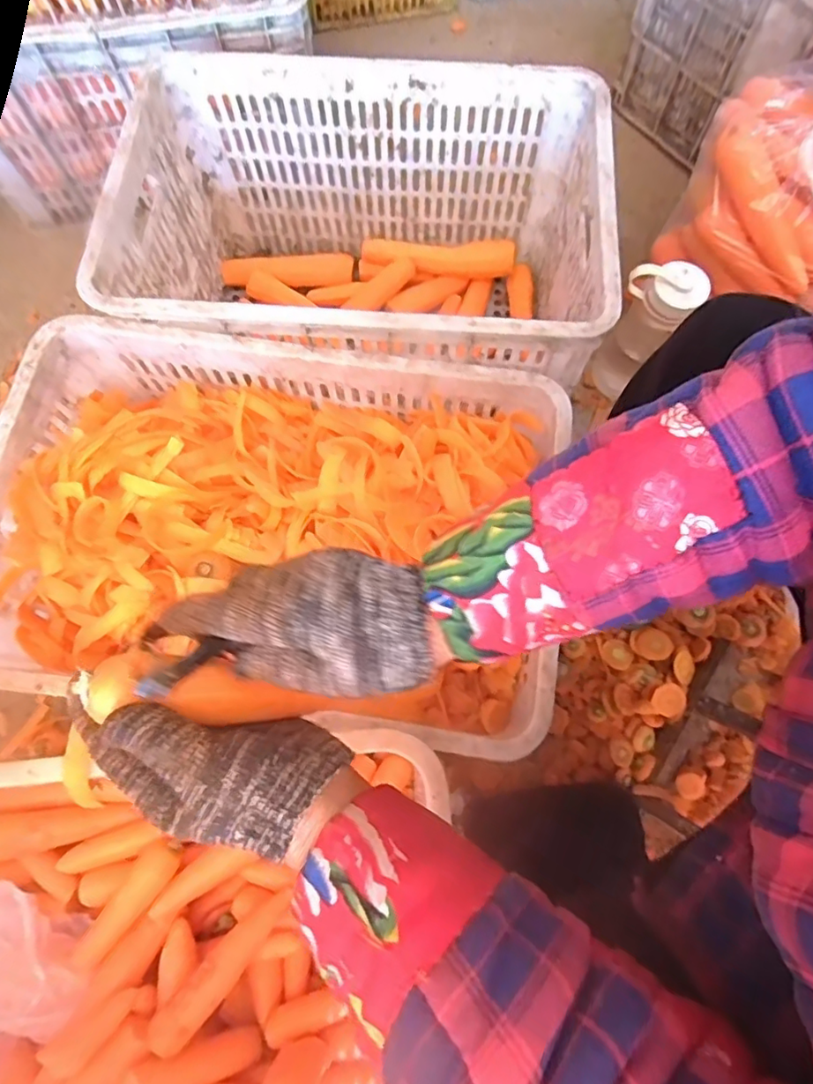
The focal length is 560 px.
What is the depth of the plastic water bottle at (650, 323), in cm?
73.9
